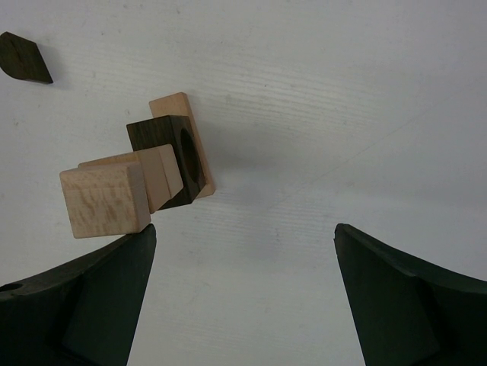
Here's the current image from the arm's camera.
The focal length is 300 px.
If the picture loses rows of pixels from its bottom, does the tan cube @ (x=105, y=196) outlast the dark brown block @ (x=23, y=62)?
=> no
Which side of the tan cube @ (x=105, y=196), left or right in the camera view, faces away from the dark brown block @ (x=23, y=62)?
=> right
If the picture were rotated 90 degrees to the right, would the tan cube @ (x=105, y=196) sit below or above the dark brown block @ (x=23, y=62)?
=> below
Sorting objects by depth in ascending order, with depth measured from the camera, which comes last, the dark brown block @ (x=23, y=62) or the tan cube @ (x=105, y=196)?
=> the dark brown block
